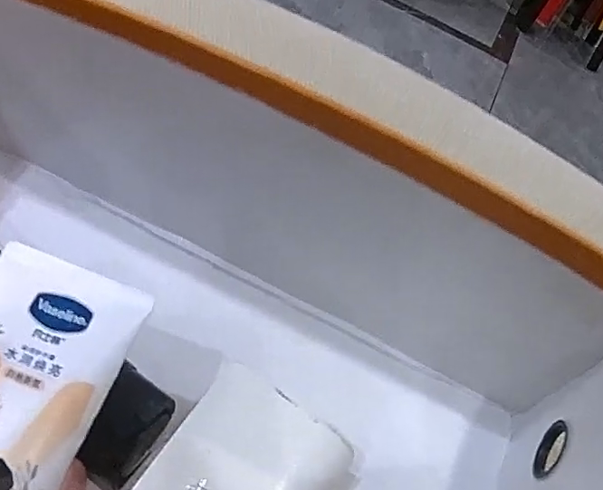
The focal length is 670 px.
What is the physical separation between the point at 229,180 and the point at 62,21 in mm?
85

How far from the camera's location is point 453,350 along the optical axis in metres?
0.255

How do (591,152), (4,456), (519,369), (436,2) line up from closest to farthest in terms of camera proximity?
(4,456) < (519,369) < (591,152) < (436,2)

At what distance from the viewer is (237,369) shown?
0.800ft

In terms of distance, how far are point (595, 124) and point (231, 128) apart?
66.09 inches

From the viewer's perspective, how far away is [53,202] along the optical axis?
0.282 meters

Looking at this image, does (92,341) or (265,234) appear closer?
(92,341)

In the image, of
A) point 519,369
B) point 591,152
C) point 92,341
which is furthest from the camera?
point 591,152

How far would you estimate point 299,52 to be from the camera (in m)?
0.386

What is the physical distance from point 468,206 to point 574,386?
0.086m

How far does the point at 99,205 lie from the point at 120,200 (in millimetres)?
13

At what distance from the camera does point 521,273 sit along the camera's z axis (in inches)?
8.18

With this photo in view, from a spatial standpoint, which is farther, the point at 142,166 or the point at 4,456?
the point at 142,166

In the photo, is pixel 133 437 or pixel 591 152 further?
pixel 591 152

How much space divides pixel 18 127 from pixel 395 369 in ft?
0.634

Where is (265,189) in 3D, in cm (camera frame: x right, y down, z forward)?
(-1.3, -1.9, 23.5)

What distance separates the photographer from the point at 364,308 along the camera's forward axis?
10.25 inches

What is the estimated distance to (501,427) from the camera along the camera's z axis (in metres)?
0.264

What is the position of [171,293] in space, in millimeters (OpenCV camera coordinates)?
(-53, 18, 269)

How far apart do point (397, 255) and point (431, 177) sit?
4.1cm

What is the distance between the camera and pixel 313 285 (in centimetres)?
26.4

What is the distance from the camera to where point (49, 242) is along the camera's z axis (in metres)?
0.271

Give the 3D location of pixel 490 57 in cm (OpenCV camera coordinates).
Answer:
(48.3, -51.9, 172.0)
